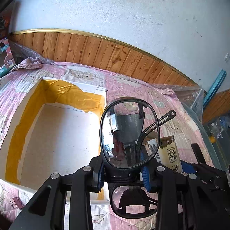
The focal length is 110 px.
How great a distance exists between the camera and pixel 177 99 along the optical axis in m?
0.769

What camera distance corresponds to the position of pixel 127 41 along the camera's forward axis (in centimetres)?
54.6

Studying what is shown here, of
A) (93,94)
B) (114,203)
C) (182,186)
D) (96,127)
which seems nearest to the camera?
(182,186)

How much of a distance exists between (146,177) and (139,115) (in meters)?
0.055

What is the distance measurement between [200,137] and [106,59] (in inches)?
32.38

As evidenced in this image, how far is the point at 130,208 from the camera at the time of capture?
0.216m

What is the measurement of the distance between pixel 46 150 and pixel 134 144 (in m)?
0.279

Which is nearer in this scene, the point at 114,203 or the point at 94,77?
the point at 114,203

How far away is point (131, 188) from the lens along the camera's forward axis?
88mm

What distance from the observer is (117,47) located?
569mm

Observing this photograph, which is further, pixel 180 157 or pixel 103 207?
pixel 180 157

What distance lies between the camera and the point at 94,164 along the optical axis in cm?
8.3

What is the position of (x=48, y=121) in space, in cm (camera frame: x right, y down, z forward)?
(-22.4, 2.0, 31.3)

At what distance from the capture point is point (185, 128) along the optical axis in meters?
0.593

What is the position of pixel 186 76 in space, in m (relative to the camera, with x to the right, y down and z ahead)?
(0.603, -0.337, 0.737)

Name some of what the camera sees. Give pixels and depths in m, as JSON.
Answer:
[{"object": "pink quilt", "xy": [141, 88], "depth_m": 0.716}, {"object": "open cardboard box", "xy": [53, 134], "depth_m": 0.294}]

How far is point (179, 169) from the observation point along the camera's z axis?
149mm

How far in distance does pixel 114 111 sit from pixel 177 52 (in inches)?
31.38
